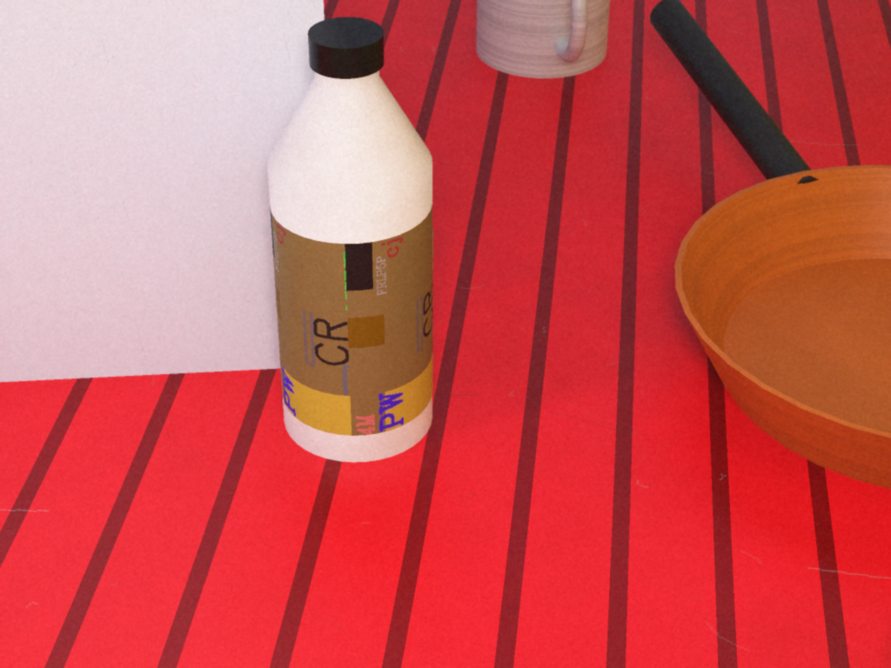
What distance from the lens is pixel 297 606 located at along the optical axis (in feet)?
2.134

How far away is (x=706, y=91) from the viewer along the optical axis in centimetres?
91.5

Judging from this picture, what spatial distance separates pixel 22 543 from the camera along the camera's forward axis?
681mm

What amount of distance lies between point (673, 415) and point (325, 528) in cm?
17.5

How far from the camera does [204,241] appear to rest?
2.426ft

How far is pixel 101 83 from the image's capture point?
69.1 cm

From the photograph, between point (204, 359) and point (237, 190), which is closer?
point (237, 190)

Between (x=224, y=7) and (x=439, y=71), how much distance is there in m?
0.386

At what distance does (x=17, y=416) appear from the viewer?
0.752m

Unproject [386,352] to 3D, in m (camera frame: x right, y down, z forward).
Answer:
(-0.025, 0.008, 0.695)

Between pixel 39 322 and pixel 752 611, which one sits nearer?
pixel 752 611

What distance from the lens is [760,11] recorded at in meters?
1.131

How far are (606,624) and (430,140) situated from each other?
41.0 centimetres

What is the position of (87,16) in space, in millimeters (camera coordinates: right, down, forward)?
(-148, -131, 674)

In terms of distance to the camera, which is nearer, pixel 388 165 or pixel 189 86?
pixel 388 165

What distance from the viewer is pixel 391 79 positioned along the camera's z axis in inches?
41.00

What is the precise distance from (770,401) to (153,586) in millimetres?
271
